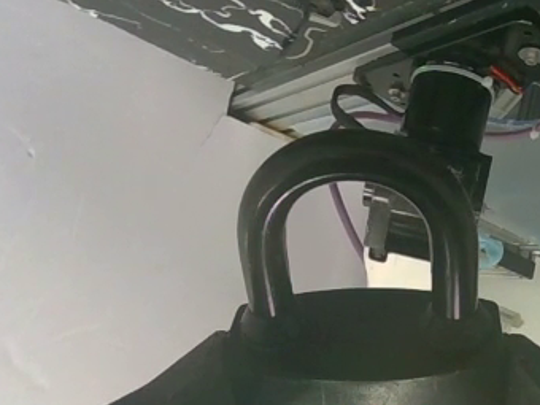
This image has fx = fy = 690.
> Does the spot at (458, 2) lie farther from the camera than the spot at (239, 175)? Yes or no?
no
> Distance from the spot at (536, 69) to the spot at (200, 239) in m? A rough figure will do.
0.41
> Determine the distance from the spot at (75, 138) to the spot at (83, 266). Give it in m. A rough figure will do.
0.12
